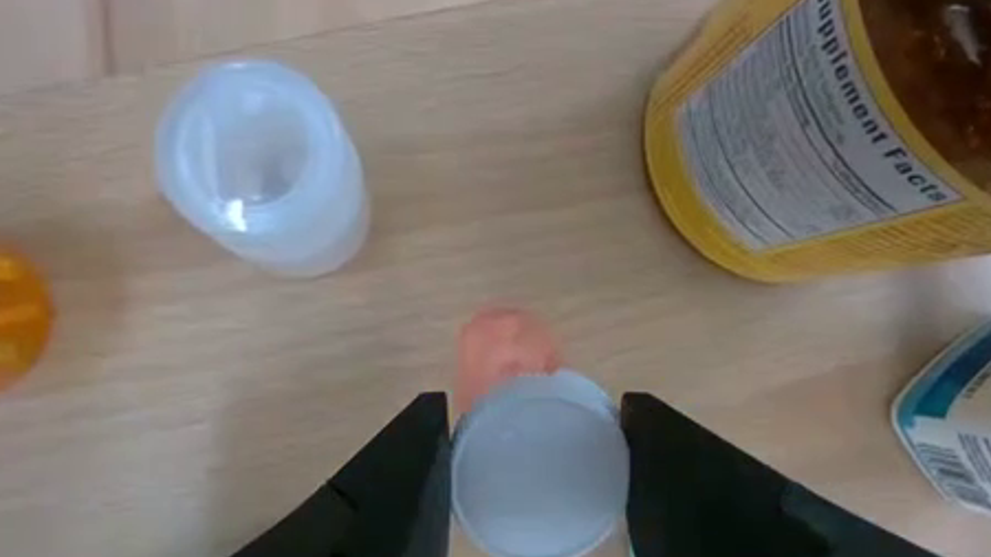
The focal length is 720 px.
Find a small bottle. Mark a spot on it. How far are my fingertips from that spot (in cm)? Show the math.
Where the fingertips would meet: at (558, 438), depth ≈ 10.9 cm
Small bottle: at (256, 153), depth ≈ 12.3 cm
Forward = object depth − fingertip depth = 12.3 − 10.9 = 1.4 cm
Right of the fingertips ≈ -5.0 cm
Down from the fingertips ≈ -4.7 cm
Distance = √(forward² + right² + down²) = √(1.4² + (-5.0)² + (-4.7)²) = 7.0 cm
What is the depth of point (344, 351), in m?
0.182
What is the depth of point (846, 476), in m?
0.195
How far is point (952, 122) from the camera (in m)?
0.094
